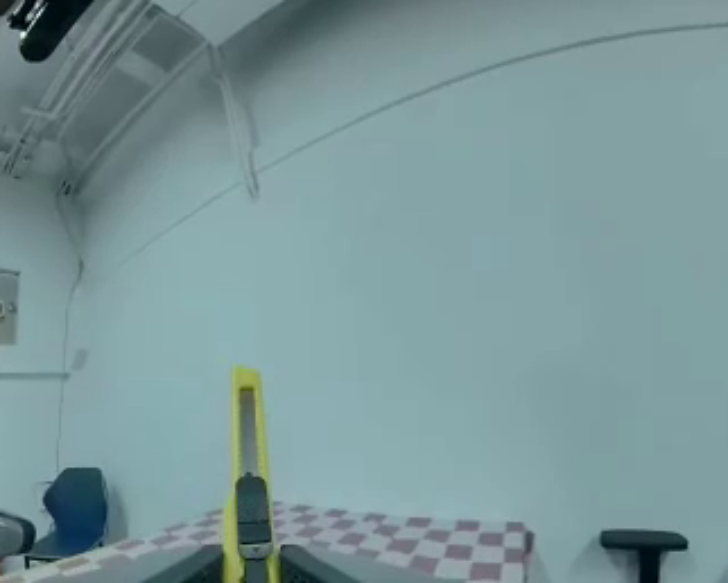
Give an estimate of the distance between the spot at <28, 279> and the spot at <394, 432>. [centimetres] ~255.1 centimeters
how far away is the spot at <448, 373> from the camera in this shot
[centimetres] ~100.9 centimeters
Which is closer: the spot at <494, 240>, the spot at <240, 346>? the spot at <494, 240>
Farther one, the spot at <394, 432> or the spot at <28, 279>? the spot at <28, 279>
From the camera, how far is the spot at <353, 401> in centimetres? ~108.7 centimeters
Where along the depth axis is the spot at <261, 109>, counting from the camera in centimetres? ~153.3 centimeters
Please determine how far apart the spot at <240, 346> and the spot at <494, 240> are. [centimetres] ~97.5 centimeters
